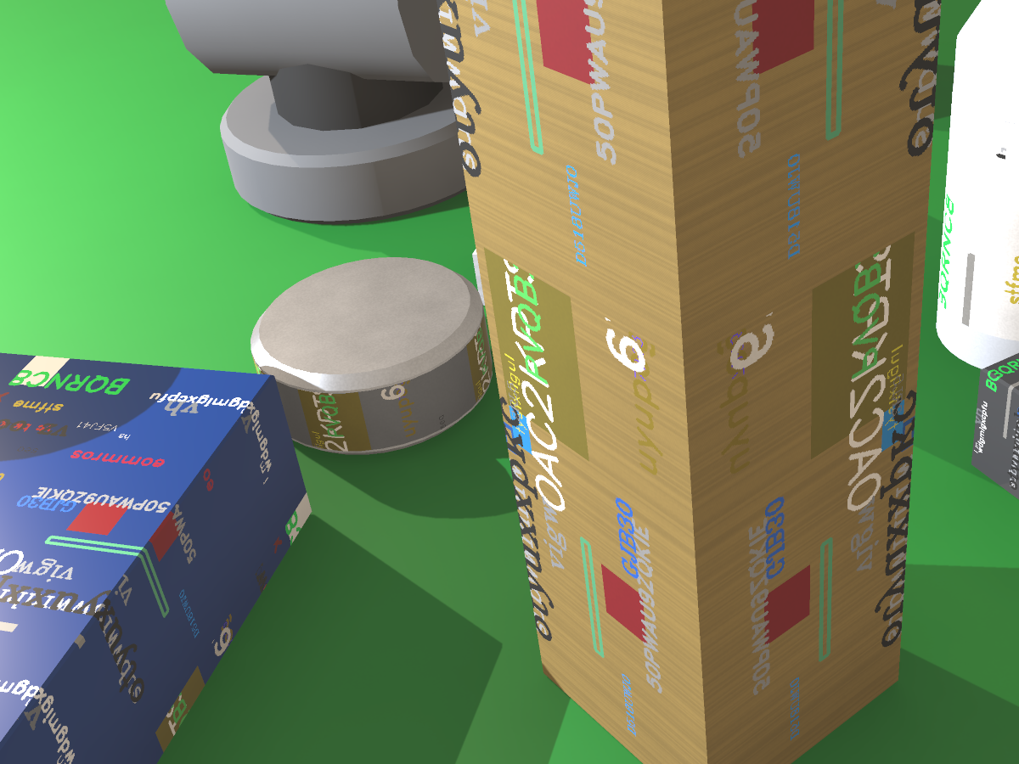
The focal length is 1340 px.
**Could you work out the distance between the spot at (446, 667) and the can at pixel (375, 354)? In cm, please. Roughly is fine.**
~12 centimeters

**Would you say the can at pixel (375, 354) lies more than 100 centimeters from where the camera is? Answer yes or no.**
no

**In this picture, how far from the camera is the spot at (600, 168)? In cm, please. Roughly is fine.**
It's about 25 centimeters away.

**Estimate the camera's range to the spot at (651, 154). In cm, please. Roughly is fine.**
Somewhere near 23 centimeters.

